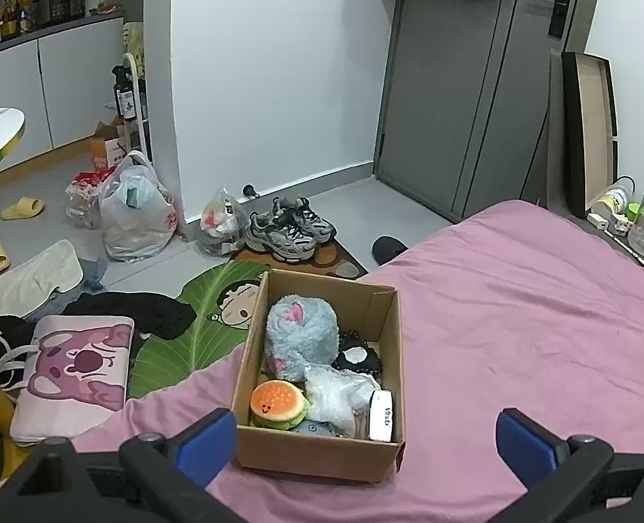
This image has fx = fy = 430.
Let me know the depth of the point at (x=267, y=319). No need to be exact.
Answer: About 459 mm.
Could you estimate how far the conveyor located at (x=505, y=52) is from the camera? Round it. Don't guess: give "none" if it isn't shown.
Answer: none
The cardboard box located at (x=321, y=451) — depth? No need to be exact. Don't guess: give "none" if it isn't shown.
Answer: About 344 mm.
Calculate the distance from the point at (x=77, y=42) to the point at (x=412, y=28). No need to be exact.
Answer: About 1606 mm.
